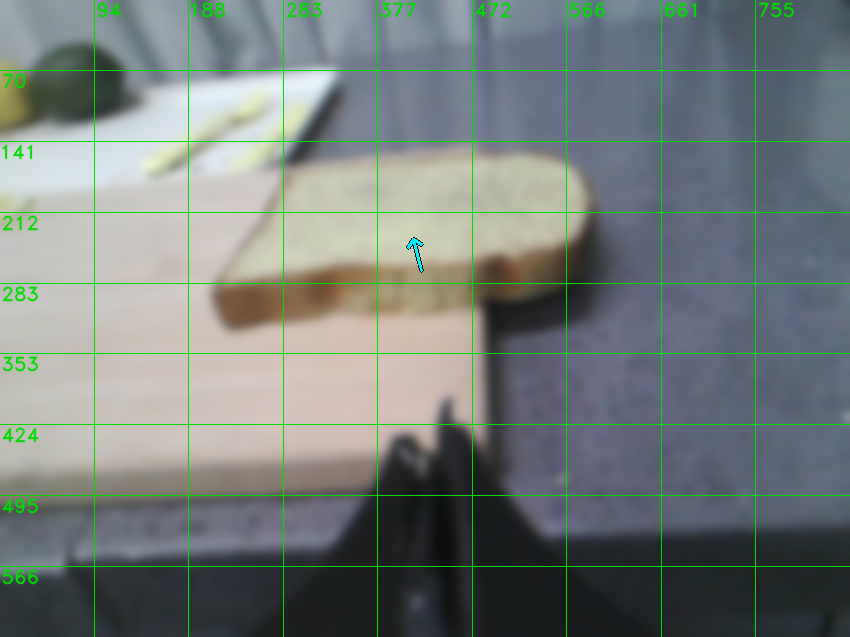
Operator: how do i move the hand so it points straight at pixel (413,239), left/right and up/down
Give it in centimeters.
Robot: left 0.7 and up 0.6
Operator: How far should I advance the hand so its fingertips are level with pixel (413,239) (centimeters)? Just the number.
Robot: 14.6
